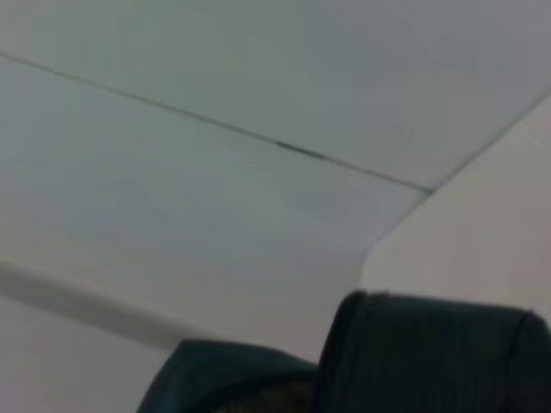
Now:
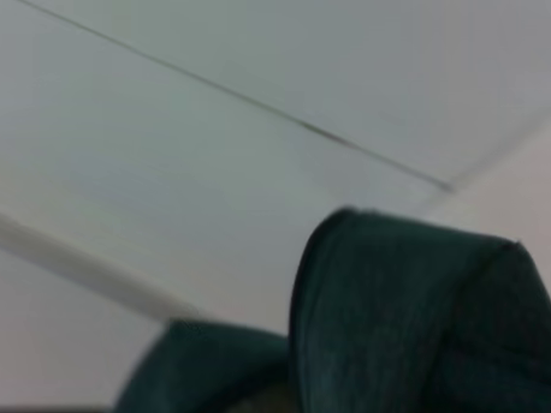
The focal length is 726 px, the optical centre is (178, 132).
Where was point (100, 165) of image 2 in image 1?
[79, 201]
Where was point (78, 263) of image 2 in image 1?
[70, 299]
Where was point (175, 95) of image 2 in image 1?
[146, 126]
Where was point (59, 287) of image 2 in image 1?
[53, 326]
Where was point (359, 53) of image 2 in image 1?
[326, 69]
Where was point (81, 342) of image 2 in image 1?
[80, 380]
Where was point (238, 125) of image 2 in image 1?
[214, 150]
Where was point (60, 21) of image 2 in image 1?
[20, 62]
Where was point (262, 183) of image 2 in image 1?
[245, 204]
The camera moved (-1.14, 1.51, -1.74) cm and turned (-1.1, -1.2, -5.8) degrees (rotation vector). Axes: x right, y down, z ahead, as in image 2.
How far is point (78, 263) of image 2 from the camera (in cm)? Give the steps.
Match in image 1: (70, 299)
Lens distortion: small
Corrected for the turn = (70, 299) rotated by (1.1, 1.2, 5.8) degrees = (70, 273)
Shift in y = 273 - 263 = 10 px
Pixels from centre = 273 - 132 = 141 px
Depth = (focal length * move down - pixels from centre * move ahead) / shift = (726 * 1.51 - 141 * (-1.74)) / 10 = (1096.26 - (-245.34)) / 10 = 1341.6 / 10 = 134.2 cm
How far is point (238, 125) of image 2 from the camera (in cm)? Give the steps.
Match in image 1: (214, 150)
Lens distortion: small
Corrected for the turn = (214, 150) rotated by (1.1, 1.2, 5.8) degrees = (228, 140)
Shift in y = 140 - 125 = 15 px
Pixels from centre = 140 - 132 = 8 px
Depth = (focal length * move down - pixels from centre * move ahead) / shift = (726 * 1.51 - 8 * (-1.74)) / 15 = (1096.26 - (-13.92)) / 15 = 1110.18 / 15 = 74.0 cm
